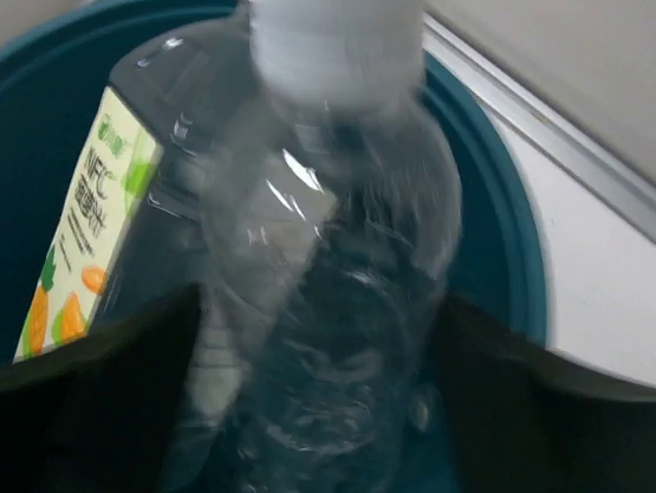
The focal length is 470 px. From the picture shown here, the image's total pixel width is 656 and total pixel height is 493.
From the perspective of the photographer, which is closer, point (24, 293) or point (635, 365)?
point (24, 293)

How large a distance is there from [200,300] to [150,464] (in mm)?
50

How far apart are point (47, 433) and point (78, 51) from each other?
19.9cm

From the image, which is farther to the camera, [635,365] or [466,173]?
[635,365]

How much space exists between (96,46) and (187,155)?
0.112 metres

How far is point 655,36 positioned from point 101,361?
15.93 inches

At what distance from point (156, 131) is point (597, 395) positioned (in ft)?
0.443

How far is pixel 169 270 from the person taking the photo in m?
0.155

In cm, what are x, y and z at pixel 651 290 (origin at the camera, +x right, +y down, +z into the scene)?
(27.4, 3.7, 38.8)

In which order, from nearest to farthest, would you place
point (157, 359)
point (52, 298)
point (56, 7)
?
1. point (157, 359)
2. point (52, 298)
3. point (56, 7)

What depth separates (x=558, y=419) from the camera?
0.063 meters

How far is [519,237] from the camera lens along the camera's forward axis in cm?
14.9

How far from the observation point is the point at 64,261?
171mm

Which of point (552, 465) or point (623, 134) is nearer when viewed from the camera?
point (552, 465)

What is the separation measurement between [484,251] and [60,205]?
0.213 metres

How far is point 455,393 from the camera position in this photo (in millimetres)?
113

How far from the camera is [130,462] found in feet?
0.319

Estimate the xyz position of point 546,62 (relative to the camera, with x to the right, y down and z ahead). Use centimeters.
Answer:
(20.6, -17.4, 42.7)

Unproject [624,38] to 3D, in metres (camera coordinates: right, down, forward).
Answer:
(0.227, -0.159, 0.345)

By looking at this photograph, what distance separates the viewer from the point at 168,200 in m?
0.147

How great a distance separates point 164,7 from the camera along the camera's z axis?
0.208m

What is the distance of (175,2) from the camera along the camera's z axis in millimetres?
206

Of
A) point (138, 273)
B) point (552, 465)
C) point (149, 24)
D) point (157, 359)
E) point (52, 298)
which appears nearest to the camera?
point (552, 465)
